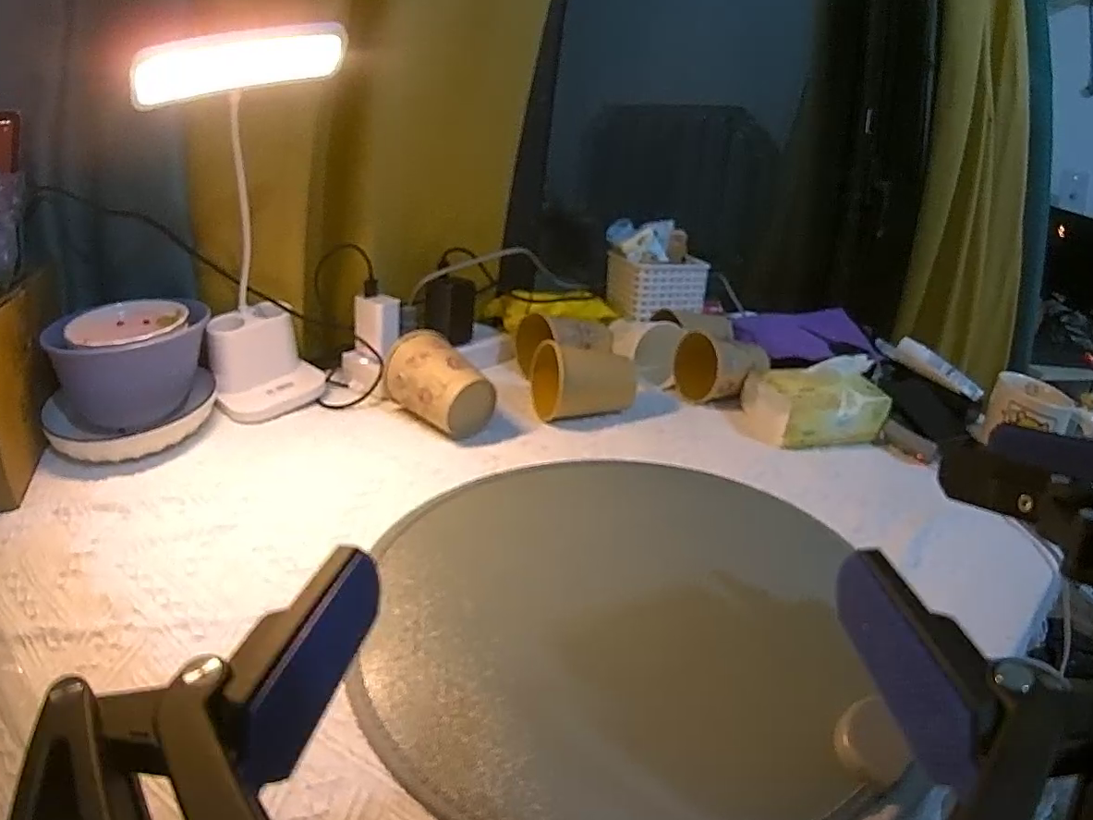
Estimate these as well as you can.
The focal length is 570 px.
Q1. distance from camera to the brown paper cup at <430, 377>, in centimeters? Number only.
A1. 44.0

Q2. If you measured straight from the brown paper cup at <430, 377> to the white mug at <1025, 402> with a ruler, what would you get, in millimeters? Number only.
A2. 569

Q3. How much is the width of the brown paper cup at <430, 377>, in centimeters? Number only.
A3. 6.1

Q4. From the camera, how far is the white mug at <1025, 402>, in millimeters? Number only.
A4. 459

